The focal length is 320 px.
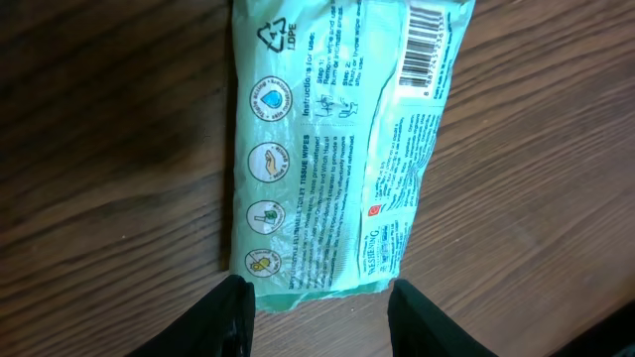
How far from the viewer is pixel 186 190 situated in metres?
0.12

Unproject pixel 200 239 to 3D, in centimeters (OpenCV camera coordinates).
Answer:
(-4.7, 2.4, 12.7)

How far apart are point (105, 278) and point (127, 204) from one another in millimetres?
33

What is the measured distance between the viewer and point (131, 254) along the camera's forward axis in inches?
4.70

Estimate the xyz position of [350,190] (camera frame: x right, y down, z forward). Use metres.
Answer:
(0.011, 0.004, 0.113)

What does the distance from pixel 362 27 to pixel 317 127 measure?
3.1 cm

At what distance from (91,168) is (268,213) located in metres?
0.06

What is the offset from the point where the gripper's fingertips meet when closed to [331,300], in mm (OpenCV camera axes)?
(8, 32, 77)

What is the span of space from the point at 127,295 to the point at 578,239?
301mm

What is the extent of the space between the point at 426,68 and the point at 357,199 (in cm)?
4.9

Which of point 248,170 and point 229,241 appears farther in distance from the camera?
point 229,241

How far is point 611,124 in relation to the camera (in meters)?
0.19

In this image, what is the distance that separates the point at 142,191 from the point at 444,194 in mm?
138

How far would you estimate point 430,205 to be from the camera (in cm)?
16.7

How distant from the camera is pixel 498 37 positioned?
0.446ft

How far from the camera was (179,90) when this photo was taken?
10.1cm

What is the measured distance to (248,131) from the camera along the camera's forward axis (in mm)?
99

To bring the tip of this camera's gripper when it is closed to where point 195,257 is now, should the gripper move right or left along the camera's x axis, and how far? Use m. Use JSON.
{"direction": "left", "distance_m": 0.049}

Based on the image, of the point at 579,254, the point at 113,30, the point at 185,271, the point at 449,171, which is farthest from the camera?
the point at 579,254

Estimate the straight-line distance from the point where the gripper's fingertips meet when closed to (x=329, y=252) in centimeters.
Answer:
2.7

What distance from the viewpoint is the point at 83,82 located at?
91mm

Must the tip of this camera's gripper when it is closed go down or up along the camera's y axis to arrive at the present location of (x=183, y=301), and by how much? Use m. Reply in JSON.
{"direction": "down", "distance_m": 0.019}

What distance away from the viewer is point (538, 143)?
0.580ft

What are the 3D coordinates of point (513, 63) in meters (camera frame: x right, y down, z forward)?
(0.089, -0.052, 0.145)

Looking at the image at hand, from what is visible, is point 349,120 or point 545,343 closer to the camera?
point 349,120

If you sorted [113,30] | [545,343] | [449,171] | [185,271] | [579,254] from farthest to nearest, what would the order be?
[545,343] > [579,254] > [449,171] > [185,271] > [113,30]

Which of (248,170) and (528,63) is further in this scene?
(528,63)
